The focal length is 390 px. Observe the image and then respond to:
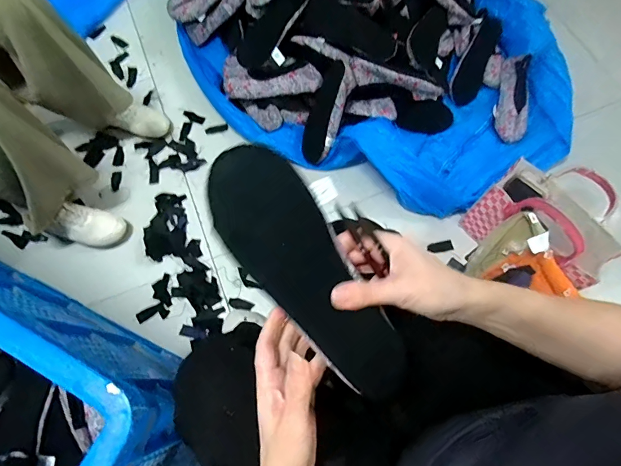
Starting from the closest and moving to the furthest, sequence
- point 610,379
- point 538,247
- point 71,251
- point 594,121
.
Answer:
point 610,379 < point 538,247 < point 71,251 < point 594,121

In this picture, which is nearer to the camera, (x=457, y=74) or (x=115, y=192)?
(x=115, y=192)

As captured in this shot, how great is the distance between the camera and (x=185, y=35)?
1.177 metres

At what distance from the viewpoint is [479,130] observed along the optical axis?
3.473 feet

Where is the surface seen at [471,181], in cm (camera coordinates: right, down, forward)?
(40.6, -12.8, 97.4)

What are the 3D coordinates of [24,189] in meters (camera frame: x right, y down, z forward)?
(-0.571, -0.087, 0.773)

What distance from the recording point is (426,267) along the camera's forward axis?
1.049 feet

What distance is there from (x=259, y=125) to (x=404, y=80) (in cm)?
38.2

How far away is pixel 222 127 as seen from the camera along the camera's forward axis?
3.555 ft

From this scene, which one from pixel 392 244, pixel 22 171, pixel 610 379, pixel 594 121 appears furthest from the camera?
pixel 594 121

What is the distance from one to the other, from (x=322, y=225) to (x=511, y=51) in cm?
112.0

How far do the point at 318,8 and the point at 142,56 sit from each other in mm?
595

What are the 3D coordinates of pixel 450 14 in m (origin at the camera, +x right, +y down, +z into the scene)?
(0.393, -0.614, 1.086)

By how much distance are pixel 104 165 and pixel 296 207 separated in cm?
91.7

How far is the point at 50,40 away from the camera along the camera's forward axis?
2.458ft

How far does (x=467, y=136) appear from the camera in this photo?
104.8cm

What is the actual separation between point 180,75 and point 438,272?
43.76 inches

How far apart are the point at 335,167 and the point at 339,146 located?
0.054m

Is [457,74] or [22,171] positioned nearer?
[22,171]

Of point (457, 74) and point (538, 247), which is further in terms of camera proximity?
point (457, 74)

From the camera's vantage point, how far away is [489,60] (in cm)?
114.3

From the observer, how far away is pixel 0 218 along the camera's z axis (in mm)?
1003

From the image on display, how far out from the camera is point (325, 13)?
989 millimetres
